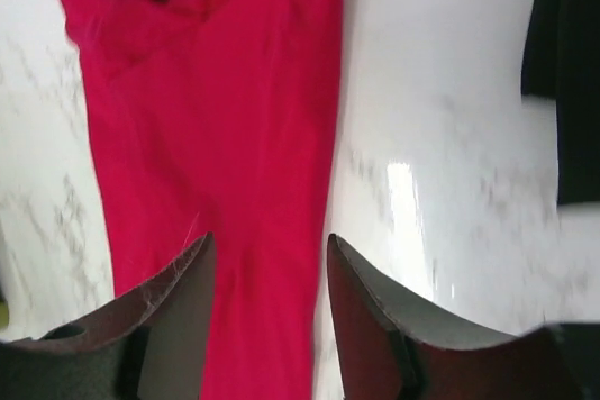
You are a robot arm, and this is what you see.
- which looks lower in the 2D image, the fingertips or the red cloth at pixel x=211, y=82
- the fingertips
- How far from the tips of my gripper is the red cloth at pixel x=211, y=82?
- around 166 millimeters
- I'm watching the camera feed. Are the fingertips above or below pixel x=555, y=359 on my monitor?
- above
